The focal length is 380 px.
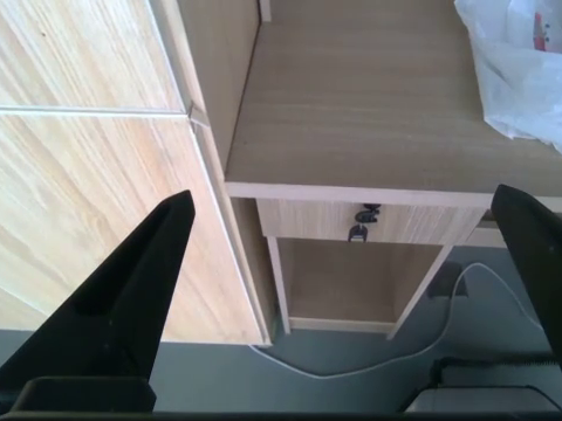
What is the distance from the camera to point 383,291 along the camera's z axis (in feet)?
3.108

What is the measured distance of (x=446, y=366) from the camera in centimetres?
94.1

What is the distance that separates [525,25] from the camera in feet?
1.740

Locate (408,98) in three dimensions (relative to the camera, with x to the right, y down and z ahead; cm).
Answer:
(16.1, -14.2, 49.6)

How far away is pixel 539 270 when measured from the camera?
0.099 meters

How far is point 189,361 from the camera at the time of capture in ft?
3.240

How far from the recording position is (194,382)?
3.145 ft

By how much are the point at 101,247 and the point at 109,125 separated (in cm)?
25.7

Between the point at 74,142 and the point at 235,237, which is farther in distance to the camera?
the point at 235,237

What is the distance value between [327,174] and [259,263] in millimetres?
285

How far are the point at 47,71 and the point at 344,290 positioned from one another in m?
0.784

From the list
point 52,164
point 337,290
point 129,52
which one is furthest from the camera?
point 337,290

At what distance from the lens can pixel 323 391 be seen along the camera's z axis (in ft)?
3.047

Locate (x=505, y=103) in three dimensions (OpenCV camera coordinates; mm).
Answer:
(251, -120, 428)

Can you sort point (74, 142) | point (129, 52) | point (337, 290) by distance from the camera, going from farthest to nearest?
point (337, 290), point (74, 142), point (129, 52)

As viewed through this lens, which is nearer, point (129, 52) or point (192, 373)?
point (129, 52)

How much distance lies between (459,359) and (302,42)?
2.732ft

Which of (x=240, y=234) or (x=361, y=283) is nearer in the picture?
(x=240, y=234)

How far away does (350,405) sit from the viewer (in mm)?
912

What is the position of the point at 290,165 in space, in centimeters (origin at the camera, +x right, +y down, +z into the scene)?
(1.0, -4.9, 44.0)

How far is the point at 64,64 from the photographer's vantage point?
30.7cm

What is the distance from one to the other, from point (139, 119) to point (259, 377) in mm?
783

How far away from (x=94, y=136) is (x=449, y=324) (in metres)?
0.951
